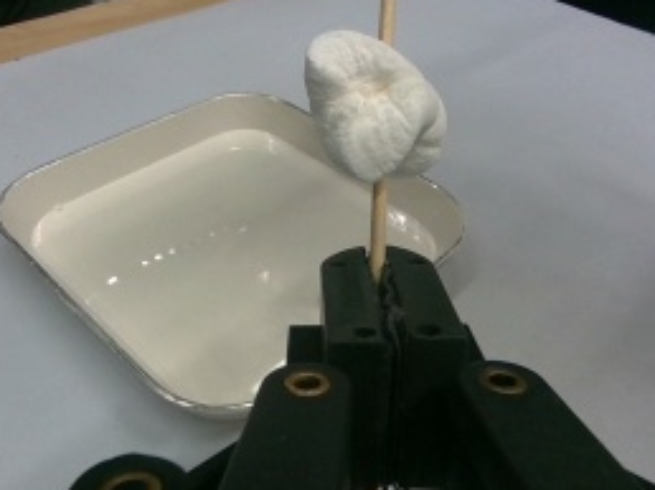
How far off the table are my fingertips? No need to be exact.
3 inches.
